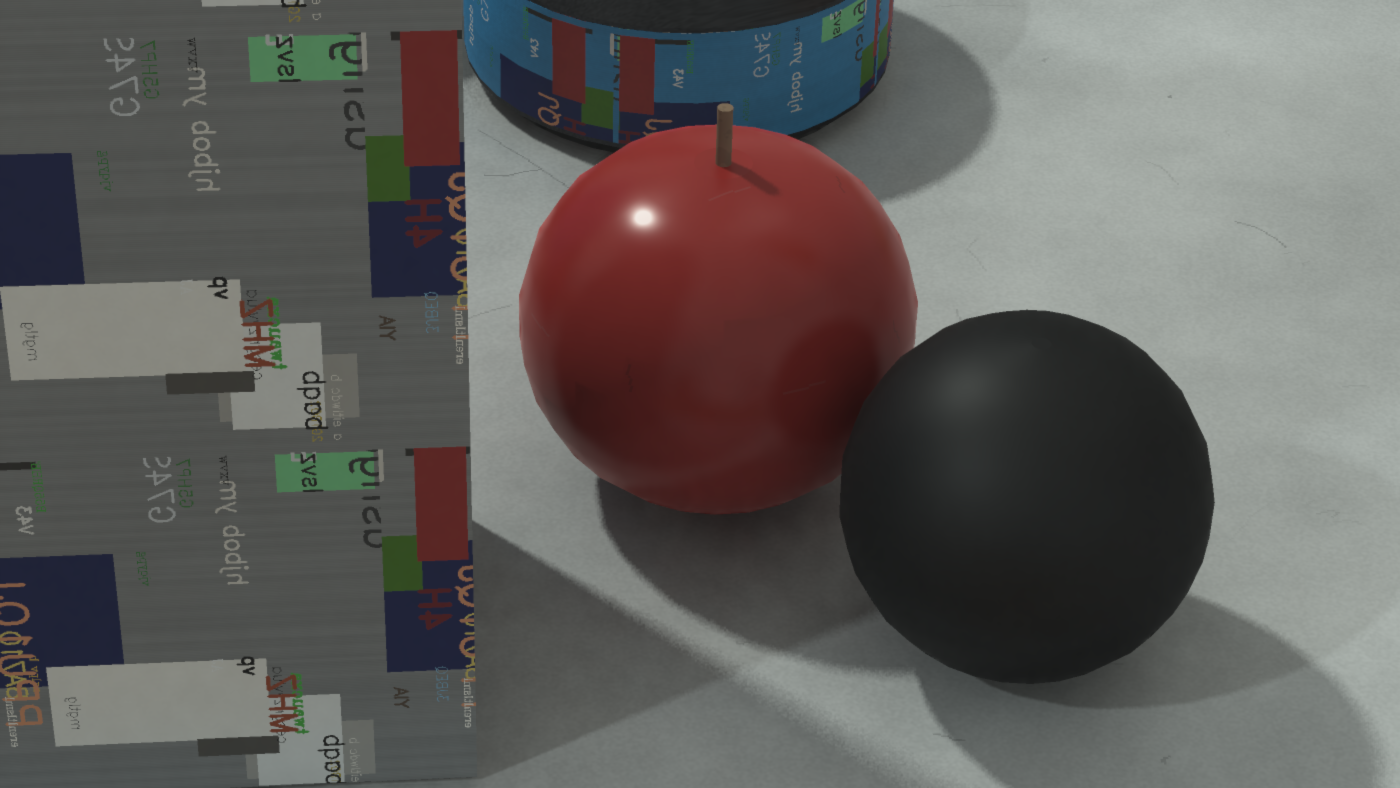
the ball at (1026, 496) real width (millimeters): 55
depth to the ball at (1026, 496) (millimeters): 472
